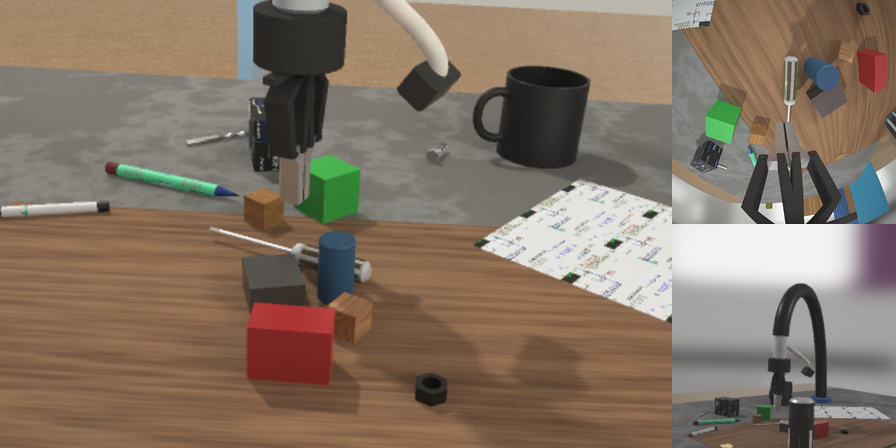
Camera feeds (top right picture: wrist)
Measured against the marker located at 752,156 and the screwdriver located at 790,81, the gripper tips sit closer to the screwdriver.
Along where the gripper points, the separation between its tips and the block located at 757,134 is three centimetres.
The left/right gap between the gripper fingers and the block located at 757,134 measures four centimetres left.
